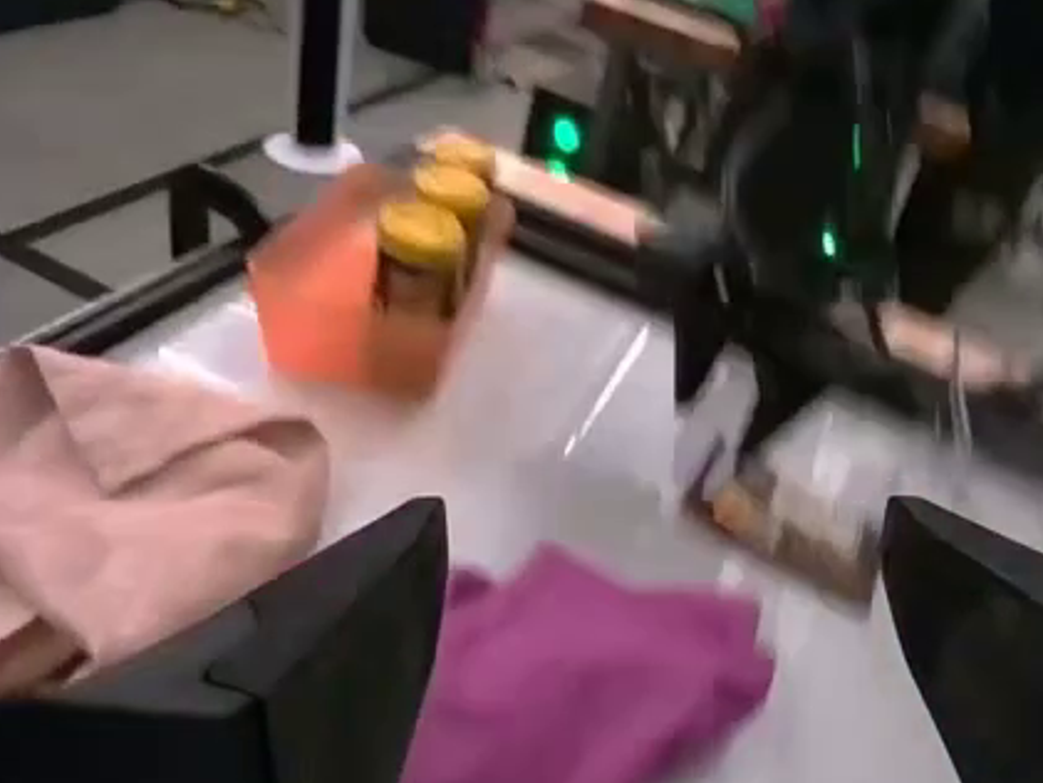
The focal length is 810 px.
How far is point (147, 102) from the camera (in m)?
2.595
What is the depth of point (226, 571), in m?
0.346
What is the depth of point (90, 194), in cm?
210.5
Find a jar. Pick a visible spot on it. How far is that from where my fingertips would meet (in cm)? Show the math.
Where the fingertips would meet: pixel (674, 540), depth ~ 11.0 cm
Jar: pixel (422, 234), depth ~ 44.9 cm
Ahead = object depth - fingertip depth = 44.9 - 11.0 = 33.9 cm
Right of the fingertips ~ -11.0 cm
Down from the fingertips ~ -11.2 cm
Distance = sqrt(ahead**2 + right**2 + down**2) = sqrt(33.9**2 + (-11.0)**2 + (-11.2)**2) = 37.4 cm
